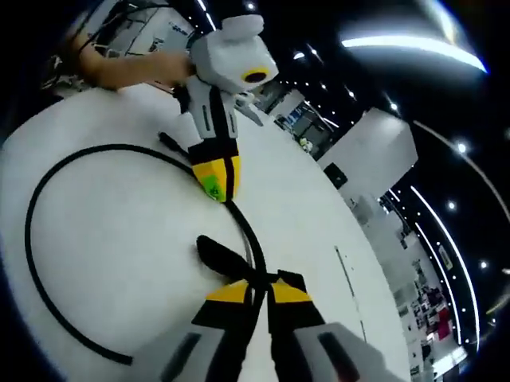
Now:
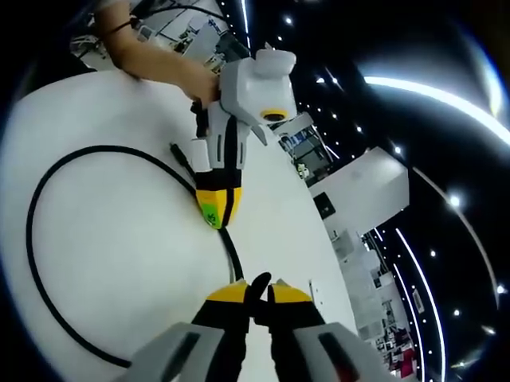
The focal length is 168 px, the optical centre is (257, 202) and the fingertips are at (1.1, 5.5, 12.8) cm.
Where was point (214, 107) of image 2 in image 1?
[192, 80]
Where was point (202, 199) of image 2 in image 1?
[200, 175]
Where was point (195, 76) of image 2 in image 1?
[167, 62]
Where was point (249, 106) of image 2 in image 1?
[227, 71]
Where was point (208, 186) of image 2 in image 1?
[202, 159]
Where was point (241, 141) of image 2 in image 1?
[228, 111]
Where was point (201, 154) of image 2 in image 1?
[188, 127]
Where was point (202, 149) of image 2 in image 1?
[189, 121]
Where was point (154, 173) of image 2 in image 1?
[148, 162]
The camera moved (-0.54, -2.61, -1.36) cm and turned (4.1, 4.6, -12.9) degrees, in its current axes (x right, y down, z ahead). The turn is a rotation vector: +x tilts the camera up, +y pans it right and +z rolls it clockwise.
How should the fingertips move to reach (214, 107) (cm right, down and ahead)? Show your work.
Same point in image 1: (192, 80)
Lens distortion: too large to triangulate
Depth by eye ≈ 13.9 cm
Right of the camera ≈ -4.1 cm
Down from the camera ≈ -9.2 cm
From the fingertips = (right, down, depth) - fingertips = (-4.1, -9.2, 13.9) - (1.1, 5.5, 12.8) = (-5.2, -14.7, 1.1) cm
Is that point where the fingertips would close? no
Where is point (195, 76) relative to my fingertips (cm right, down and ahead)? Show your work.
Same point in image 1: (167, 62)
Lens distortion: too large to triangulate
Depth by eye ≈ 14.2 cm
Right of the camera ≈ -7.1 cm
Down from the camera ≈ -14.5 cm
From the fingertips = (right, down, depth) - fingertips = (-7.1, -14.5, 14.2) - (1.1, 5.5, 12.8) = (-8.2, -20.0, 1.4) cm
Is that point where the fingertips would close? no
